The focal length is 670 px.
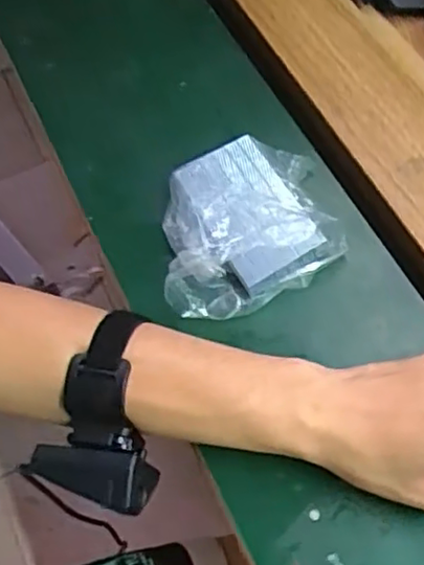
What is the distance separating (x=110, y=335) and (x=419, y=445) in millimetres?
184

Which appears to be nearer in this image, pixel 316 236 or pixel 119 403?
pixel 119 403

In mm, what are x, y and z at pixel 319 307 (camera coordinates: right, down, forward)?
(72, 17, 441)

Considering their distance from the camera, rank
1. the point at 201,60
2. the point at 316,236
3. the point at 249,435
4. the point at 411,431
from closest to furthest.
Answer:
the point at 411,431 < the point at 249,435 < the point at 316,236 < the point at 201,60

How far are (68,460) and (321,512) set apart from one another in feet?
0.49

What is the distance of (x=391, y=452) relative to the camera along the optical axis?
34.5 cm

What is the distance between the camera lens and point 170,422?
0.39 metres

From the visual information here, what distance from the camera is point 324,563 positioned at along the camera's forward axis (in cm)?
37.1

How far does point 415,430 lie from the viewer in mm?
338

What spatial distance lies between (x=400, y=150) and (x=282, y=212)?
10.0 cm

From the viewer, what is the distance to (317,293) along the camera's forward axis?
0.44 meters

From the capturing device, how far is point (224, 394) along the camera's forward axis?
14.58 inches

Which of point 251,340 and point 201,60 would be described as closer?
point 251,340

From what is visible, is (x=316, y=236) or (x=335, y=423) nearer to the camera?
(x=335, y=423)

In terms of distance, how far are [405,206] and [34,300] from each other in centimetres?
24.3

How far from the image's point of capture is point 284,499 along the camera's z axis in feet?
1.28

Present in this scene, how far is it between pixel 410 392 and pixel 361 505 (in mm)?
79

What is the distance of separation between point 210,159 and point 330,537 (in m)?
0.26

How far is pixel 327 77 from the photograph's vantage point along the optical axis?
1.607 ft

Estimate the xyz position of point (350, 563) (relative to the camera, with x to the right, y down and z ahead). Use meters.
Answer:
(0.078, 0.158, 0.370)

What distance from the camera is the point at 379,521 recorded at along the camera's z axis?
1.239 ft

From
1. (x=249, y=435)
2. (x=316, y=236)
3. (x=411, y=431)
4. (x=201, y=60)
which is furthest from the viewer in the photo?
(x=201, y=60)

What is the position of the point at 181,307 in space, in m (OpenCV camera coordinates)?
(-0.019, 0.016, 0.444)
